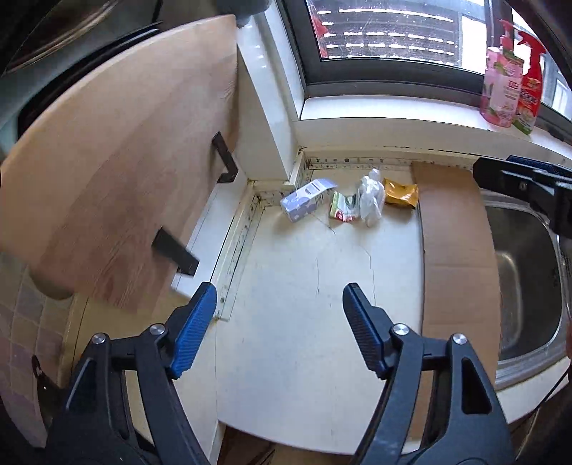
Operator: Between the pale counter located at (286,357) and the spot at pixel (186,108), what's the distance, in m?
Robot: approximately 0.36 m
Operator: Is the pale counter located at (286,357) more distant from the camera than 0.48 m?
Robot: no
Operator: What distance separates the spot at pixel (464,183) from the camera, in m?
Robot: approximately 0.35 m
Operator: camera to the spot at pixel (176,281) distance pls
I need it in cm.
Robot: approximately 29 cm
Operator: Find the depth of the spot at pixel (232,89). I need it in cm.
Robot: approximately 27 cm
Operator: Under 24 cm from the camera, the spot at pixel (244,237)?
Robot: no
